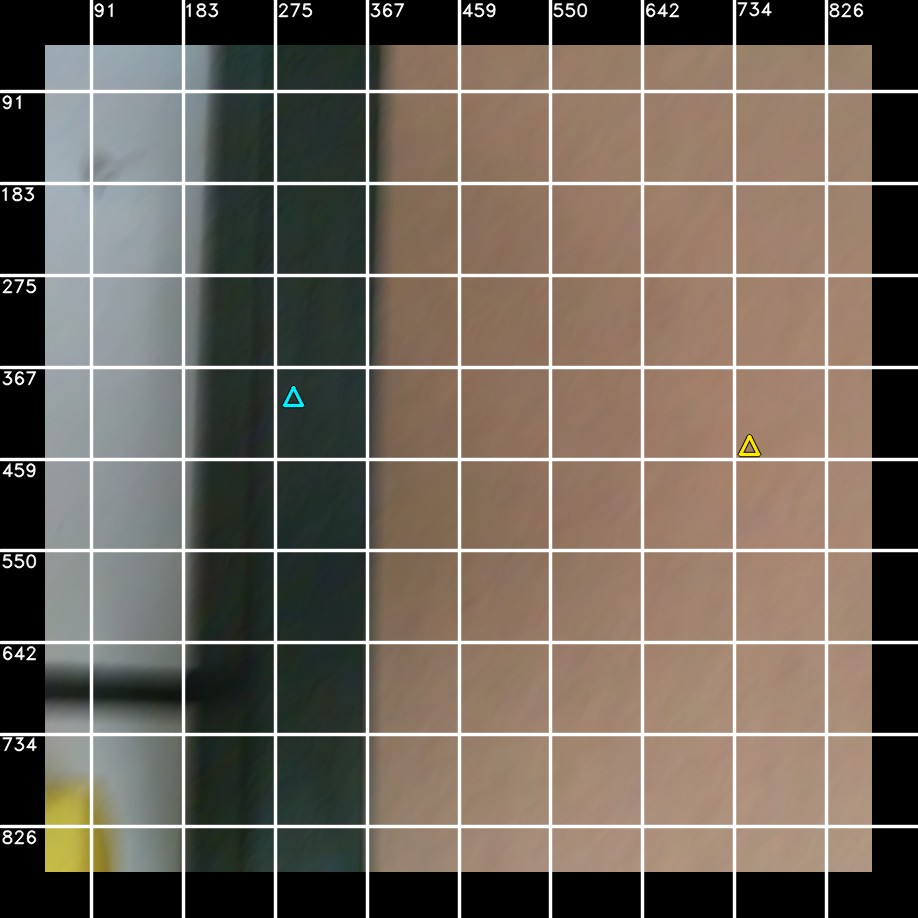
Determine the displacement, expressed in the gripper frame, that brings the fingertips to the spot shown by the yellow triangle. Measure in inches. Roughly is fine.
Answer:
right: 2, up: 0, forward: 4
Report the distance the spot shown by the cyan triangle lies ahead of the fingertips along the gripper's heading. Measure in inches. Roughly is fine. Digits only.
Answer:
1
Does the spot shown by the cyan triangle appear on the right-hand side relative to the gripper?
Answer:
No.
